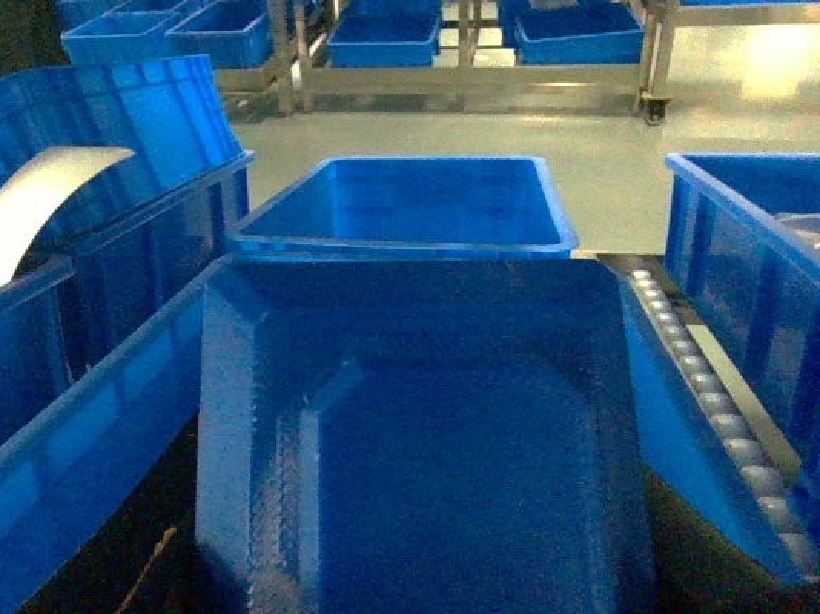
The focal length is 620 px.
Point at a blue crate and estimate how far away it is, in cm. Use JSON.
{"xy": [361, 206], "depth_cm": 97.1}
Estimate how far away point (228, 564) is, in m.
0.06
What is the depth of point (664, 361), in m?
0.35
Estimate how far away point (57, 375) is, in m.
0.55
